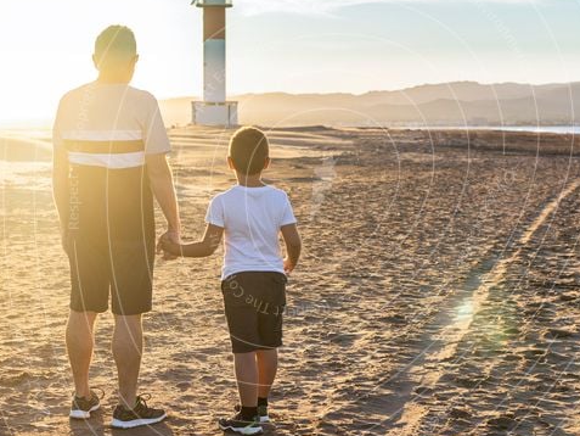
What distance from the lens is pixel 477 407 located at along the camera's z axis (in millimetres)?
5818

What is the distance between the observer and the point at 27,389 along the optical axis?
6166 millimetres

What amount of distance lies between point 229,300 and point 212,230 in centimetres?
42

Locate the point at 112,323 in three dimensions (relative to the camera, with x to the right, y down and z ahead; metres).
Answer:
(-1.60, 0.95, 8.01)

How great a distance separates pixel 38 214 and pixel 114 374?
10.3 m

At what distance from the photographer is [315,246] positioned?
1292 cm

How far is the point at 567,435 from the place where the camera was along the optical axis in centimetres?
527

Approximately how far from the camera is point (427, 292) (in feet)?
31.7

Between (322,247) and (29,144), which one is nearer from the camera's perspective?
(322,247)

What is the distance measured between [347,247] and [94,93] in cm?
800

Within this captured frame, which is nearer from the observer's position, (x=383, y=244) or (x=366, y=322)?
(x=366, y=322)

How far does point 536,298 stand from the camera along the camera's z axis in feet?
30.3

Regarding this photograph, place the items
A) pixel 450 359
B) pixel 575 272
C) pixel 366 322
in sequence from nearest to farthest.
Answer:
pixel 450 359, pixel 366 322, pixel 575 272

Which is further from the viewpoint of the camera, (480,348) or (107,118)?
(480,348)

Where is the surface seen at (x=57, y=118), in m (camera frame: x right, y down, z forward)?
(-1.34, -0.57, 5.11)

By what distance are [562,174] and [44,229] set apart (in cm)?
2011

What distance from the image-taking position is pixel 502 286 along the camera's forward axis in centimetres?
995

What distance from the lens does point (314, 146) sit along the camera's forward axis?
4628 centimetres

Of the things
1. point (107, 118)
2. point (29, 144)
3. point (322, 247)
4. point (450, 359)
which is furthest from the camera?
point (29, 144)

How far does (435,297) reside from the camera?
9399 millimetres

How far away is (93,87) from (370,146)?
41.8 m

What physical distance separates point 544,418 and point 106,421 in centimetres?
277

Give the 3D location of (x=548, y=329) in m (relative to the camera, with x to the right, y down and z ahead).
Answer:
(2.36, 1.01, 7.92)
